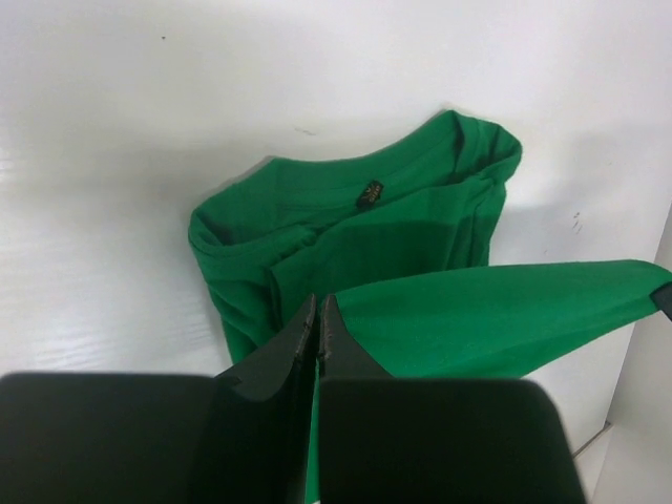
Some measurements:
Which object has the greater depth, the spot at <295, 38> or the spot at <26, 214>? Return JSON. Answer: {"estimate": "spot at <295, 38>"}
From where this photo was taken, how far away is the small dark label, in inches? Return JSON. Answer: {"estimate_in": 9.5}
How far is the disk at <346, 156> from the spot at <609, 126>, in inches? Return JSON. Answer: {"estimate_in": null}
